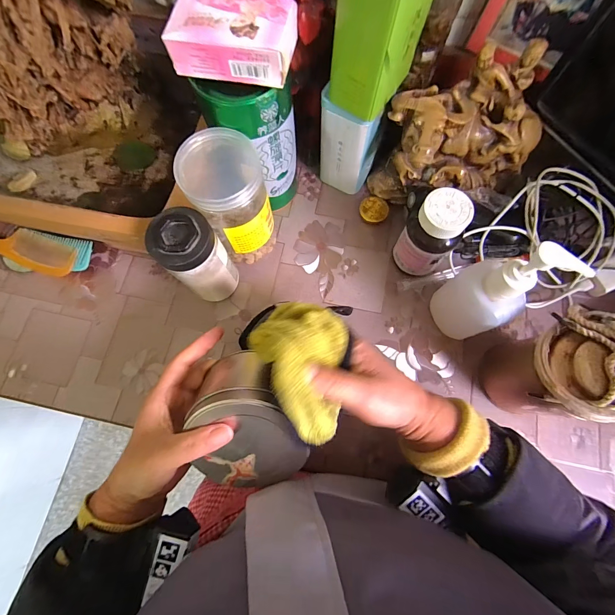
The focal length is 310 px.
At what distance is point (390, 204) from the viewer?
44.8cm

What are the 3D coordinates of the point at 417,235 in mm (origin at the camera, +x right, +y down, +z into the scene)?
(127, -83, 357)

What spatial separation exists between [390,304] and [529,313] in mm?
181

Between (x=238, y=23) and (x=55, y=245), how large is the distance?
35.6 centimetres

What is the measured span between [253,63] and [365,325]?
0.300 meters

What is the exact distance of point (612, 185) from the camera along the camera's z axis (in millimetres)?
382

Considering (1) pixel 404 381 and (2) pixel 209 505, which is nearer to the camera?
(1) pixel 404 381

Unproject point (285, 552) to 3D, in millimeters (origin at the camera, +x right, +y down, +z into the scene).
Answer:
(-14, 157, 198)

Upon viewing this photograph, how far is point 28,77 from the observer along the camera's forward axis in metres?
0.315

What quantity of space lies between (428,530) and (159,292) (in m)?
0.401

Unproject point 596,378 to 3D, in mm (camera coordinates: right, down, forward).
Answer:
(234, 58, 249)

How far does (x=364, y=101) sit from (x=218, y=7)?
149mm

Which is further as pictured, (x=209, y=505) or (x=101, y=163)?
(x=101, y=163)

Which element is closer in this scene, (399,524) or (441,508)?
(399,524)

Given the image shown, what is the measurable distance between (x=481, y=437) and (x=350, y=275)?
0.247 meters

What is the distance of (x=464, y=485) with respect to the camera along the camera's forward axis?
25.0cm

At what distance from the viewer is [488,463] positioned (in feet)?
0.806

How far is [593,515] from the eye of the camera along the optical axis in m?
0.242

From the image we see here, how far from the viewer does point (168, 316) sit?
1.367ft

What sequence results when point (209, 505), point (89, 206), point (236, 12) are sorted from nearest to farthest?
point (236, 12) < point (209, 505) < point (89, 206)

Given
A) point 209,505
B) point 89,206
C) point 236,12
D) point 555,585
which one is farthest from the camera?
point 89,206

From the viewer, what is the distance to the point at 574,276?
15.94 inches

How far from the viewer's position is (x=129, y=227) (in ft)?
1.155
